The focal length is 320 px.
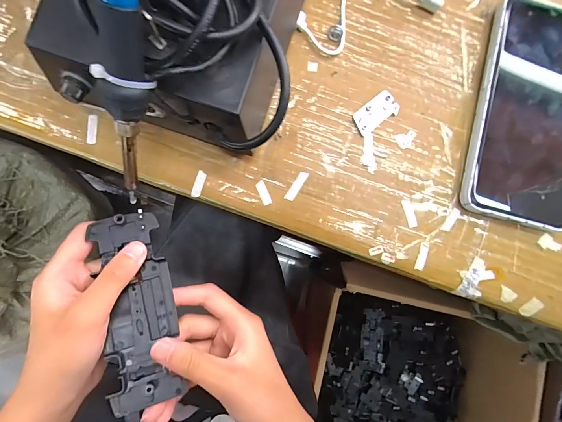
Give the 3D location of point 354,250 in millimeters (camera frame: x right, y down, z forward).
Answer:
(53, 28, 226)

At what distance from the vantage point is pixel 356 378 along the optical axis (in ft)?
2.289

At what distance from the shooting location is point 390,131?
23.0 cm

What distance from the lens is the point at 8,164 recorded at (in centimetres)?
47.6

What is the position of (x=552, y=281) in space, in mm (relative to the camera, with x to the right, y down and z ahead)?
(197, 51, 229)

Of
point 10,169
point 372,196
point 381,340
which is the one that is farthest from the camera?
point 381,340

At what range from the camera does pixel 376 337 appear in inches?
27.90

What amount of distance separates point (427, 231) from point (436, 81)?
11.3cm

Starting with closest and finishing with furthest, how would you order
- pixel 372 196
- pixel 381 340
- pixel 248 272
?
pixel 372 196
pixel 248 272
pixel 381 340

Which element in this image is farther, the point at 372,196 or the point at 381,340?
the point at 381,340

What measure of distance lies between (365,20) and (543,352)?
2.365 feet

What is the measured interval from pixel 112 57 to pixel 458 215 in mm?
233

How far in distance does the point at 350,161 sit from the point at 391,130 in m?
0.039

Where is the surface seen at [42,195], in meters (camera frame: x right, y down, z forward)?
(-0.367, -0.025, 0.487)

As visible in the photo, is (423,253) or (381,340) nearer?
(423,253)

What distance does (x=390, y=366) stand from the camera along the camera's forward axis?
2.246ft

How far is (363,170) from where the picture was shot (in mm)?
227

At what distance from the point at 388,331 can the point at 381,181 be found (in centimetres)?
58.8

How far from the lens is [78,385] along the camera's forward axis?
7.87 inches

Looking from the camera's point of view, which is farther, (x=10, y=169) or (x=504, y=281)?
(x=10, y=169)

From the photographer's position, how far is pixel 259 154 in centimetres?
22.7

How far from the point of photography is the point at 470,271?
8.94 inches

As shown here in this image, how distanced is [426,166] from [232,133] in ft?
0.465
